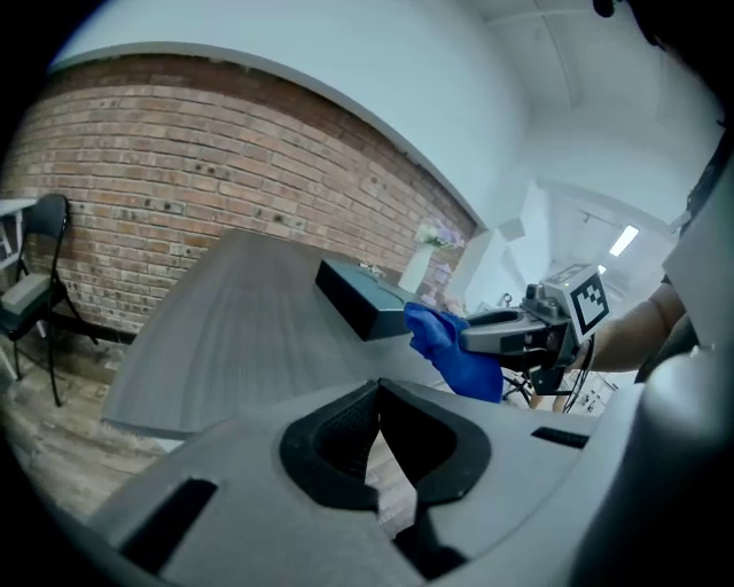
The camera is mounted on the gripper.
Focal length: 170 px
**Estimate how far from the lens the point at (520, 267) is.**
2255mm

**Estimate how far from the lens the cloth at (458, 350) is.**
181mm

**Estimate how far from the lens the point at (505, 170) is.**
1056mm

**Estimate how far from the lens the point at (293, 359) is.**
203mm

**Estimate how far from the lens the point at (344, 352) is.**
256mm

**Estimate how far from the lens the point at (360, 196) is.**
829mm

